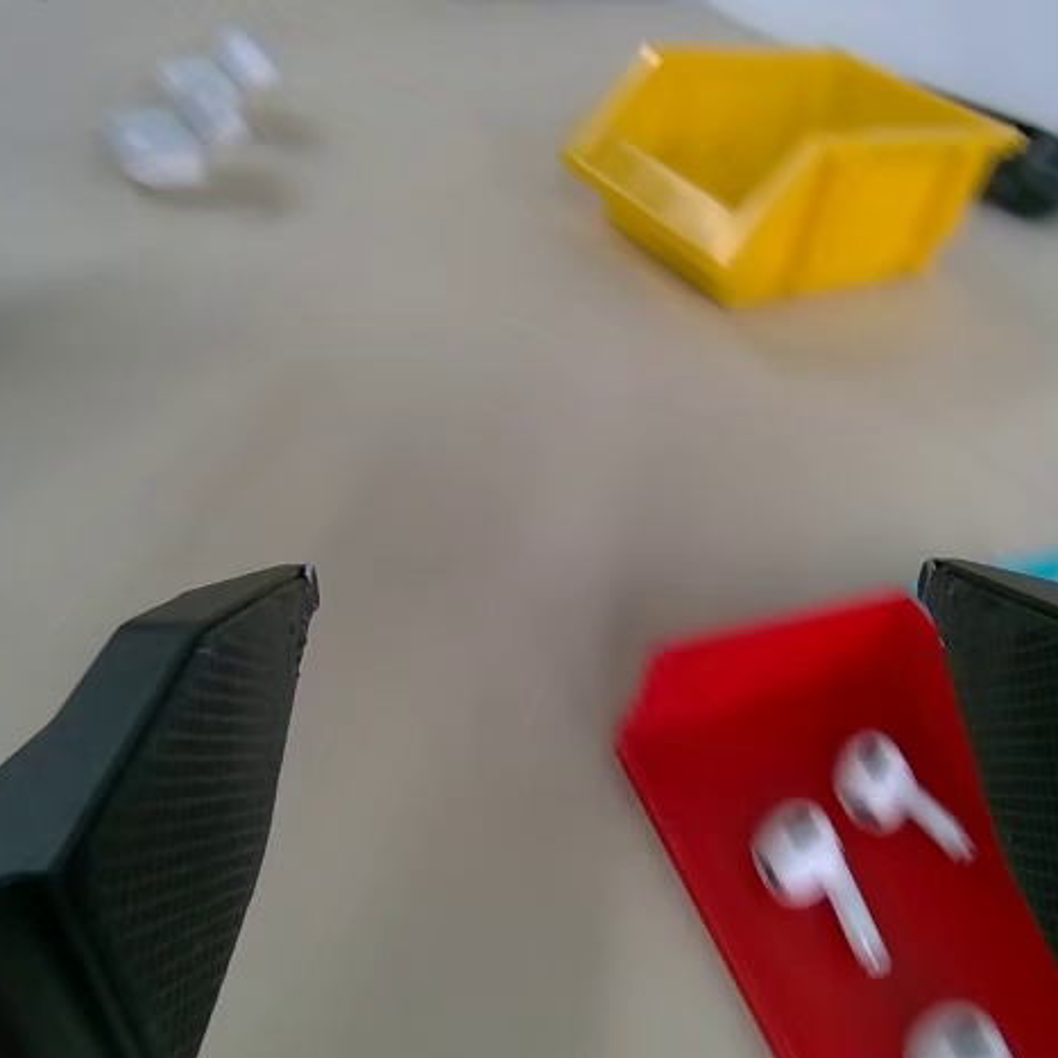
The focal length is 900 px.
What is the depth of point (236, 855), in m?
0.08
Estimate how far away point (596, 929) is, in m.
0.18
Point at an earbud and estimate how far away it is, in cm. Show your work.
Pixel: (800, 859)
Edges: (791, 908), (853, 881)
Apparent span = √((853 - 791)² + (908 - 881)²) = 68 px
True span ≈ 1.5 cm
Distance from the camera = focal length × true span / apparent span = 900 × 1.5 / 68 = 19.9 cm
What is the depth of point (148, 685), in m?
0.07
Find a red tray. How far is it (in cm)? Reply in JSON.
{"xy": [723, 741], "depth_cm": 22.7}
